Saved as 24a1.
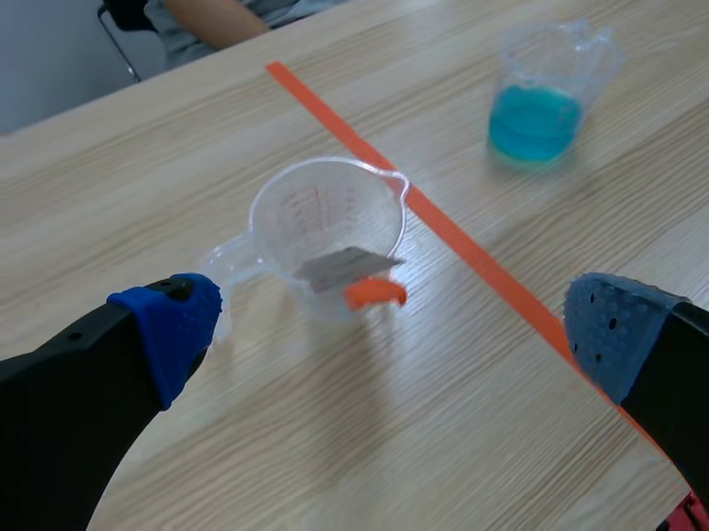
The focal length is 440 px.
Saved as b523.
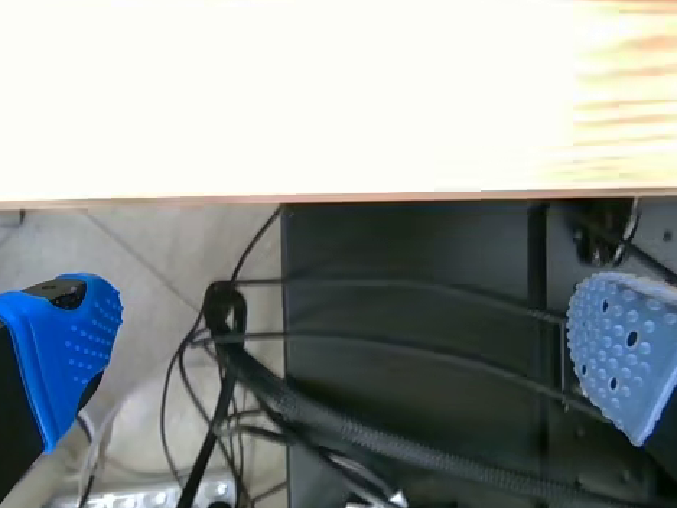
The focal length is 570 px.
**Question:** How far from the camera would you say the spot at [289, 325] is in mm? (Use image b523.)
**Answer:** 337 mm

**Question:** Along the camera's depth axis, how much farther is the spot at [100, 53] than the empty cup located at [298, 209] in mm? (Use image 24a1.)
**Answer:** 543 mm

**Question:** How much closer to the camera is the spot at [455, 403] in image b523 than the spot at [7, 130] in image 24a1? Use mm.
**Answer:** 357 mm

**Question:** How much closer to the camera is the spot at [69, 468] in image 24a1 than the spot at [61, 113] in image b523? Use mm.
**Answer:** 29 mm

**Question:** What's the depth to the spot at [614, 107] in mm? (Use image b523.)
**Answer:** 116 mm

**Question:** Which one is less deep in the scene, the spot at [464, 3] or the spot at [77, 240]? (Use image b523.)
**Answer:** the spot at [464, 3]

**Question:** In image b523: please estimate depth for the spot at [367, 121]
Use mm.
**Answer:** 108 mm

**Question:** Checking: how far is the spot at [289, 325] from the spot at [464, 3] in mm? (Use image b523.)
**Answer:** 249 mm

